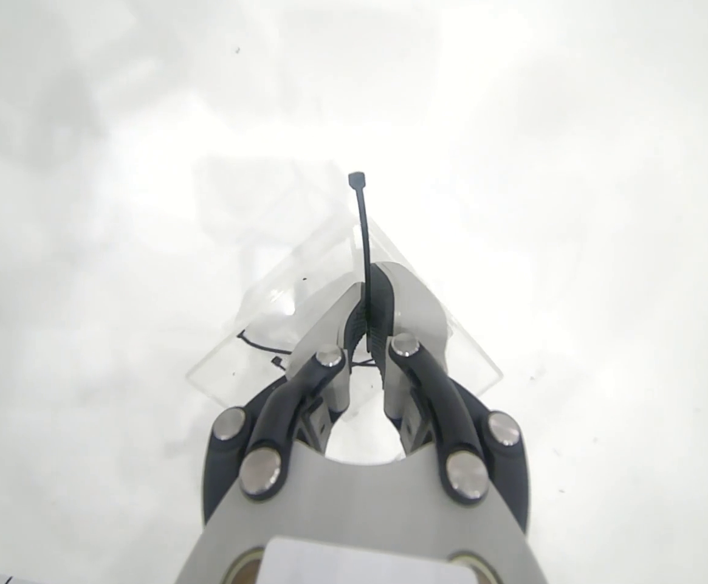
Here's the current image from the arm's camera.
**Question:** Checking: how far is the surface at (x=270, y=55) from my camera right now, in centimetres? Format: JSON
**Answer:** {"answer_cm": 11.4}

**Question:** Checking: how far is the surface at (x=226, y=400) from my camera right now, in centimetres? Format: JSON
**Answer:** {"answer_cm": 15.9}

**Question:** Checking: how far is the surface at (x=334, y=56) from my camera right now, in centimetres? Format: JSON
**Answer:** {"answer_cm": 11.5}

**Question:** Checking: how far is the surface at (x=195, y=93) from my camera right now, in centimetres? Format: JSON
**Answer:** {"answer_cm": 11.7}

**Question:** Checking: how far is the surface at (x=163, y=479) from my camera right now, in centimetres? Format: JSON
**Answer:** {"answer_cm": 17.0}

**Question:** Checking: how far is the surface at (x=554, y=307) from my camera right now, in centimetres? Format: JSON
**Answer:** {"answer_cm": 15.4}

